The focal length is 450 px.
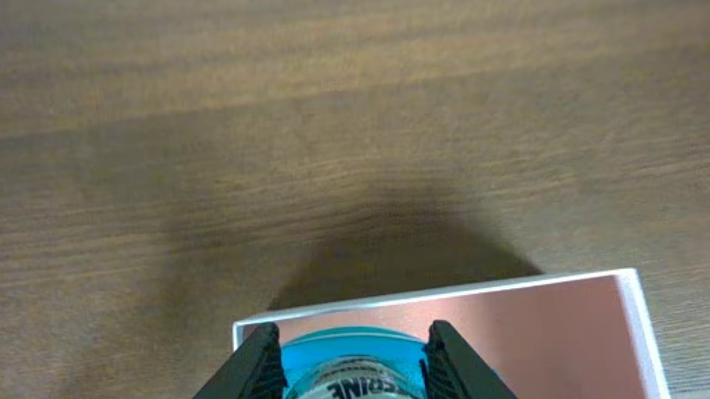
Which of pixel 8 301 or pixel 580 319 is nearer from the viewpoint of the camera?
pixel 580 319

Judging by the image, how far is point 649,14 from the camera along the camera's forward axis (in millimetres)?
348

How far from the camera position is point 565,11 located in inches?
13.64

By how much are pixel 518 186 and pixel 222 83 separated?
22.6 cm

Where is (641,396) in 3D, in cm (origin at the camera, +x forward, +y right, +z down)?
(20.9, 13.4, 9.2)

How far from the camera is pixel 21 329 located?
288 millimetres

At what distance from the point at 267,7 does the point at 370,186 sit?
0.160 m

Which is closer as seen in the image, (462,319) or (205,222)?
(462,319)

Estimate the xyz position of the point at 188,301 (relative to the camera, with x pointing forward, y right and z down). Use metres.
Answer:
(0.295, -0.108, 0.066)

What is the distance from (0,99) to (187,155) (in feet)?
0.471

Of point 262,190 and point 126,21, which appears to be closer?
point 262,190

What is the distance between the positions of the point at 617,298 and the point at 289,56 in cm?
26.2

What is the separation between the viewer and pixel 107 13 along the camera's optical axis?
33.6cm

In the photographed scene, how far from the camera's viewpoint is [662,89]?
1.103ft

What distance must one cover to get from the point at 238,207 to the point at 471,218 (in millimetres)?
160

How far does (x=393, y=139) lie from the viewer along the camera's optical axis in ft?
1.058

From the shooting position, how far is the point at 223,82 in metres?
0.327

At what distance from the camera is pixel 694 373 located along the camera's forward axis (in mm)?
295

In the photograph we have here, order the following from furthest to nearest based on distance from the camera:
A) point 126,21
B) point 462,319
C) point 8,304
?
point 126,21, point 8,304, point 462,319

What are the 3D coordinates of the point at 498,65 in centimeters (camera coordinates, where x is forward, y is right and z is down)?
(33.6, 10.9, -10.1)

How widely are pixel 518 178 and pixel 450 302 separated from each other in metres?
0.139

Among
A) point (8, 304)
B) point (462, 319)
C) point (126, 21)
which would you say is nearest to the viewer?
point (462, 319)

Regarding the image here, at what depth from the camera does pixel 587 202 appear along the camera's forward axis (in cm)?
31.7
